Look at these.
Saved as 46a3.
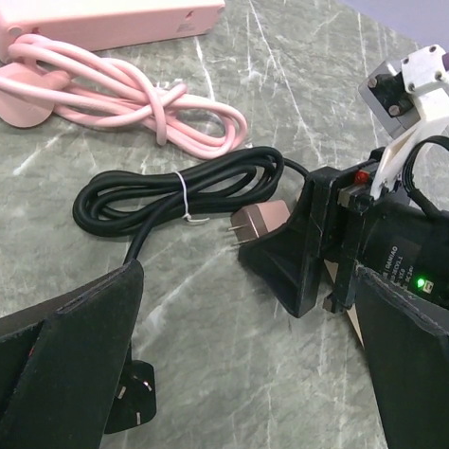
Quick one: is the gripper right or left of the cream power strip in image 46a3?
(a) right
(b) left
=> a
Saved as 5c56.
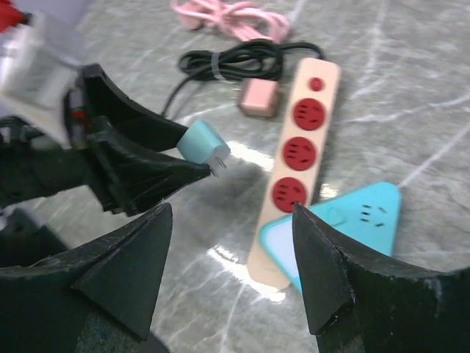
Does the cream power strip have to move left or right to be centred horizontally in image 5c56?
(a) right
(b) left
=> b
